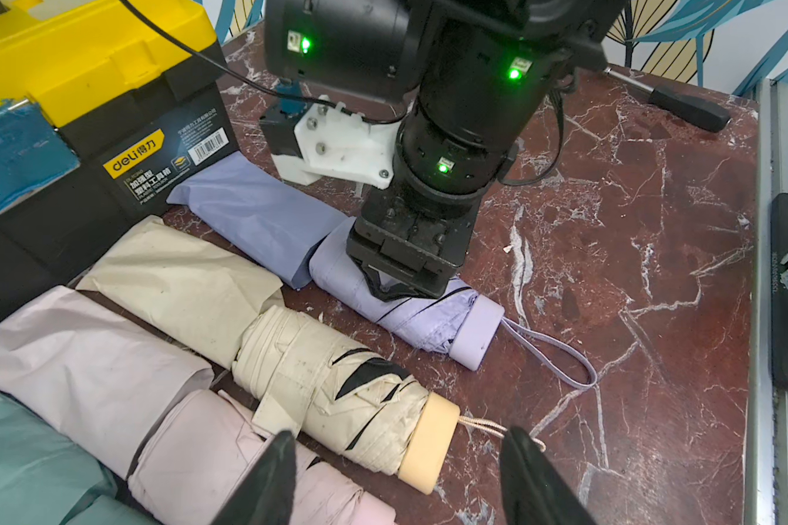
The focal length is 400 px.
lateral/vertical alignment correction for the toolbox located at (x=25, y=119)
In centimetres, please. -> left: 25.2 / up: 2.4
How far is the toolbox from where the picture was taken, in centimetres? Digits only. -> 26.6
